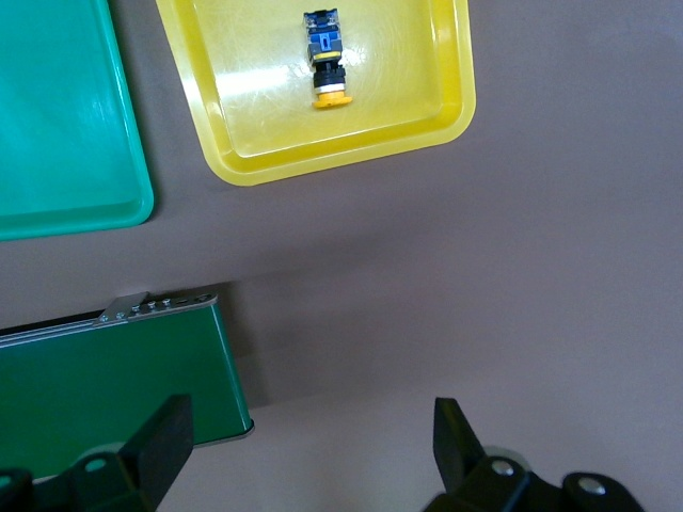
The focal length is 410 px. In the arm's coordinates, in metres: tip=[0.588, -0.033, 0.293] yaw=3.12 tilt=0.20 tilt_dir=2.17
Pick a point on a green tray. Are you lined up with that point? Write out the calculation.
Green tray: pixel (75, 176)
Going straight down, the gripper lands at: (299, 237)
Gap right in the picture ≈ -0.216 m
Gap up in the picture ≈ 0.070 m
Picture right, in the arm's axes = (cos(yaw), sin(yaw)) = (cos(3.12), sin(3.12)) = (-1.000, 0.022)
Picture up, in the arm's axes = (-sin(yaw), cos(yaw)) = (-0.022, -1.000)
Move = gap right × picture right + gap up × picture up = -0.216 × (-1.000, 0.022) + 0.070 × (-0.022, -1.000) = (0.214, -0.075) m
Goal = tip + move = (0.588, -0.033) + (0.214, -0.075) = (0.802, -0.108) m
Distance to move = √(0.214² + (-0.075)²) = 0.227 m
Lined up (within 0.02 m)? 0.227 ≥ 0.02, so no
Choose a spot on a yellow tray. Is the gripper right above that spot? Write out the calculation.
Yellow tray: pixel (238, 48)
Going straight down, the gripper lands at: (299, 237)
Gap right in the picture ≈ -0.050 m
Gap up in the picture ≈ 0.185 m
Picture right, in the arm's axes = (cos(yaw), sin(yaw)) = (cos(3.12), sin(3.12)) = (-1.000, 0.022)
Picture up, in the arm's axes = (-sin(yaw), cos(yaw)) = (-0.022, -1.000)
Move = gap right × picture right + gap up × picture up = -0.050 × (-1.000, 0.022) + 0.185 × (-0.022, -1.000) = (0.046, -0.186) m
Goal = tip + move = (0.588, -0.033) + (0.046, -0.186) = (0.634, -0.219) m
Distance to move = √(0.046² + (-0.186)²) = 0.192 m
Lined up (within 0.02 m)? 0.192 ≥ 0.02, so no
